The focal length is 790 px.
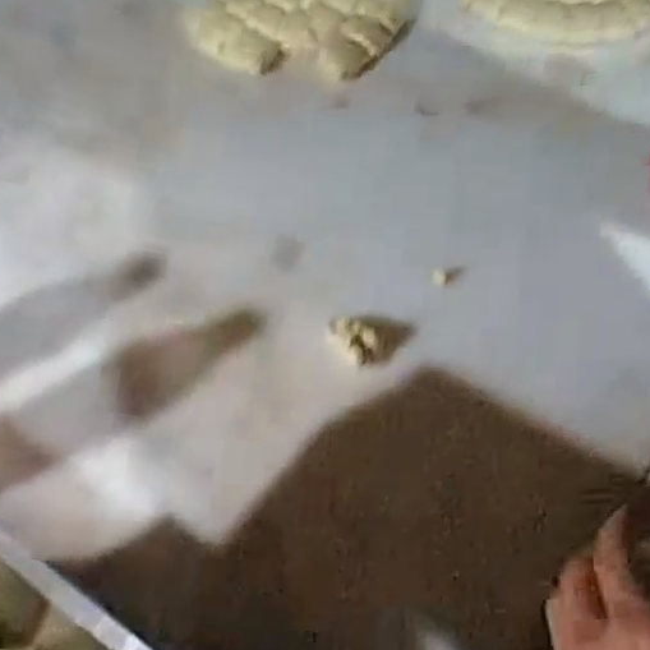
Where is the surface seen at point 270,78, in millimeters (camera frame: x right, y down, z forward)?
(-60, -274, 882)

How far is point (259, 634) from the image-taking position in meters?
0.59

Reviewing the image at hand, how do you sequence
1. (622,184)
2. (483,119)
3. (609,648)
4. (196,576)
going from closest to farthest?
(609,648), (196,576), (622,184), (483,119)

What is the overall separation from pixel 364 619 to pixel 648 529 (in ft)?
0.77

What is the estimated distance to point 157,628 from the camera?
0.58 metres

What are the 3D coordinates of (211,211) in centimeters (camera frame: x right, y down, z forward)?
(-12.4, -12.6, 88.9)

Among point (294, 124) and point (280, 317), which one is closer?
point (280, 317)

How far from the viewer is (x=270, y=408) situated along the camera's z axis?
2.213 ft

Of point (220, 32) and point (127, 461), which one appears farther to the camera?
point (220, 32)

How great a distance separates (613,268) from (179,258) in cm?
40.2

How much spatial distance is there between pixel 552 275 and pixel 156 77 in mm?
473

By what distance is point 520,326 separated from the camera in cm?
72.2

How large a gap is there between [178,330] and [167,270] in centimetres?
5.6

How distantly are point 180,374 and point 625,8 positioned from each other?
2.174 feet

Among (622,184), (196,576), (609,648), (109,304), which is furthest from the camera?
(622,184)

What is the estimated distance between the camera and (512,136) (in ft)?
2.74

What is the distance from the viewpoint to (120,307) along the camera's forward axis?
0.69m

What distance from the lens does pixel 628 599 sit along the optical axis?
322 millimetres

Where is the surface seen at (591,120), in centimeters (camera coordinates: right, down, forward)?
(28.8, -22.1, 82.5)

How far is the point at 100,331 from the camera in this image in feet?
2.27

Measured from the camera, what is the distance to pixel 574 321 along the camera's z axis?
71.7cm

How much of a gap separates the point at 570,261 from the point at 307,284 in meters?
0.25

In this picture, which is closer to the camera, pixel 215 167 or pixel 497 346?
pixel 497 346
